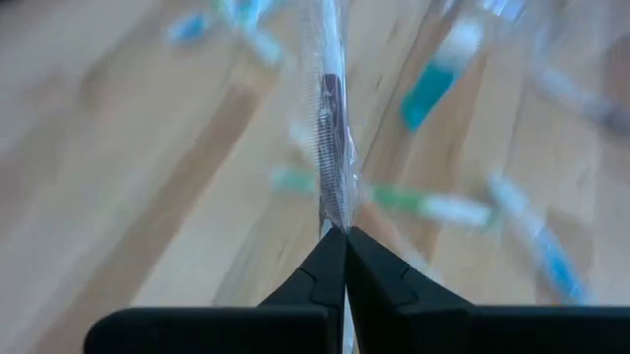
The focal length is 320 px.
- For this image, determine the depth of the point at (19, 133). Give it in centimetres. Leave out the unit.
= 22.5
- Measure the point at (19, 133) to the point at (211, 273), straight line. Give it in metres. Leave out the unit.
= 0.171
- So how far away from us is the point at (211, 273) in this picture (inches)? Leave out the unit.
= 8.4
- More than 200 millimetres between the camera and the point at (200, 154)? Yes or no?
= Yes
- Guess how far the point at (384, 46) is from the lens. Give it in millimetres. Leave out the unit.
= 320
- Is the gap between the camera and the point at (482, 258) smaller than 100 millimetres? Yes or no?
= No
